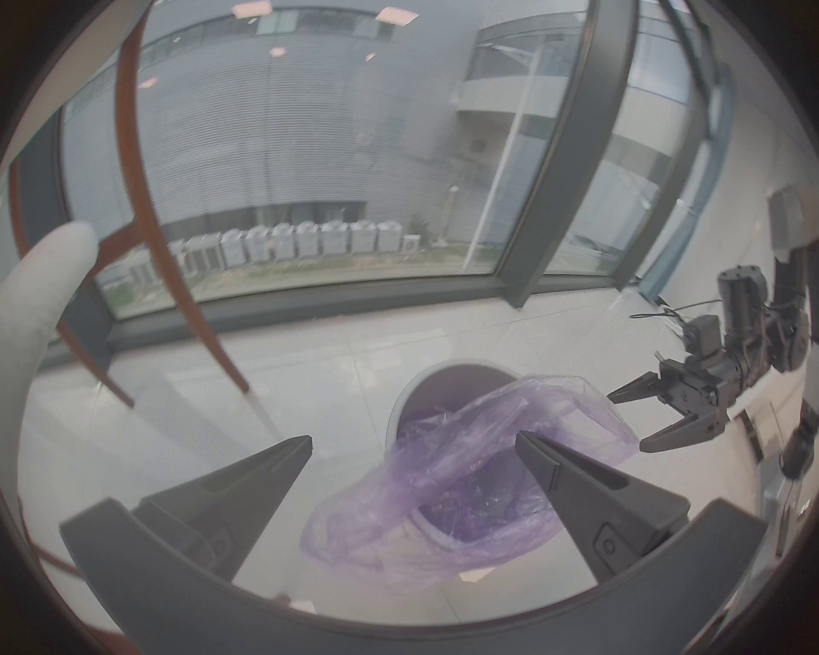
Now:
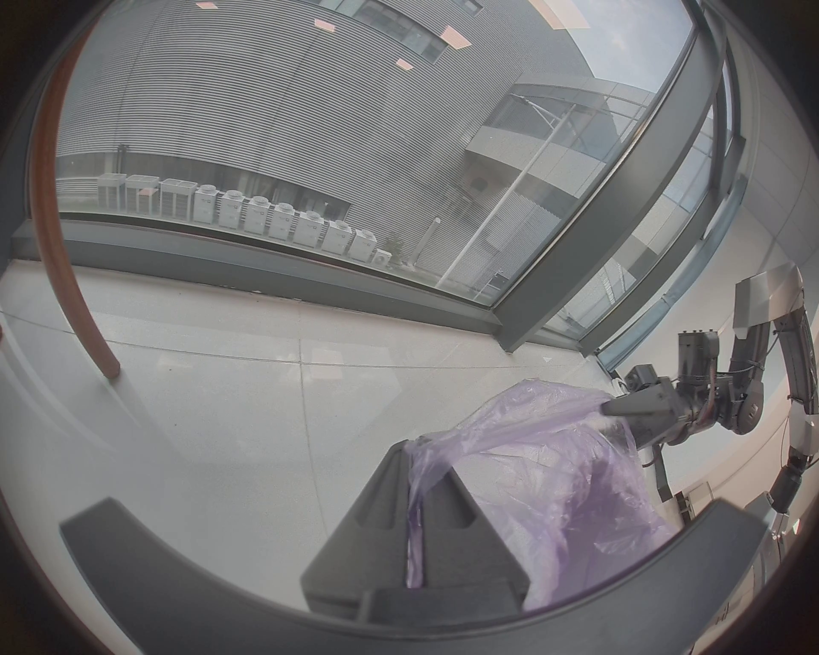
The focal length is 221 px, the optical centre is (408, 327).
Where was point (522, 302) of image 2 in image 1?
[516, 263]
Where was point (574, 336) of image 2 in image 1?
[605, 269]
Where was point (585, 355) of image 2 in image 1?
[620, 288]
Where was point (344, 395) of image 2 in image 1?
[381, 365]
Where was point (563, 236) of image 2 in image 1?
[534, 196]
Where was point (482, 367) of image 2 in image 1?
[488, 326]
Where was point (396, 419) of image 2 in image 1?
[417, 374]
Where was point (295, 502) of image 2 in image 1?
[361, 426]
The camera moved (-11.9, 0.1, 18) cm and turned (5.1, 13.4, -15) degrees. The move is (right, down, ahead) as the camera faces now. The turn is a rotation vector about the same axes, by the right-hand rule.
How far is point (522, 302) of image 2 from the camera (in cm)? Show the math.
Match in image 1: (516, 263)
Lens distortion: too large to triangulate
Estimated depth ≈ 68.5 cm
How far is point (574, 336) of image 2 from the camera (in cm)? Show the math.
Match in image 1: (605, 269)
Lens distortion: too large to triangulate
Estimated depth ≈ 148.5 cm
